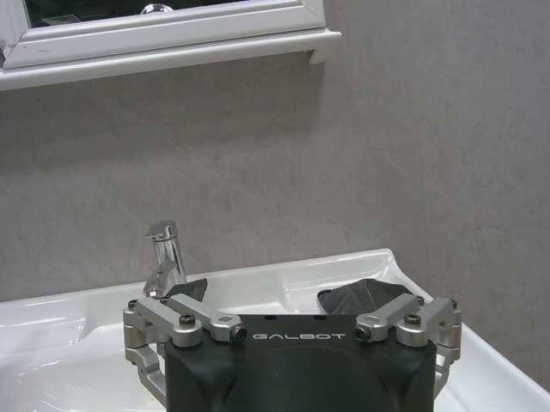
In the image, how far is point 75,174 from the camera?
62.5cm

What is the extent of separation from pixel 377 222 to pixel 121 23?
55.1 centimetres

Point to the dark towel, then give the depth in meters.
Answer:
(357,298), 0.528 meters

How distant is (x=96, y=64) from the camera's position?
489 mm

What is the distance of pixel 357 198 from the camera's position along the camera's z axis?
653 mm

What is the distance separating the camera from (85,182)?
628 millimetres

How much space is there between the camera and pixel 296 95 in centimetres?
61.9

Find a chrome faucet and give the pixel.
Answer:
(165, 257)

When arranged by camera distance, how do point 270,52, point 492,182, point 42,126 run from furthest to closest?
point 492,182 > point 42,126 > point 270,52

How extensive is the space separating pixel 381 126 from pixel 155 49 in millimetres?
412

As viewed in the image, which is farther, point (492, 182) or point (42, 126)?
point (492, 182)

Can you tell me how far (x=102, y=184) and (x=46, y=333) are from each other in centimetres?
28.9

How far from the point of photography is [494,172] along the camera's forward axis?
65.5cm

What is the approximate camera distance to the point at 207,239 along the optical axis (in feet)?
2.14

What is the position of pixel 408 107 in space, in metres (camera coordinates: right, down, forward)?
(0.259, -0.191, 0.631)

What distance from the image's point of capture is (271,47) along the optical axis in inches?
19.78

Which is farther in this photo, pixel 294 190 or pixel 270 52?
pixel 294 190

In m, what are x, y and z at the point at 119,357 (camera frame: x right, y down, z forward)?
(-0.252, 0.248, 0.554)

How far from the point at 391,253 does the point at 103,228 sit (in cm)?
55.6
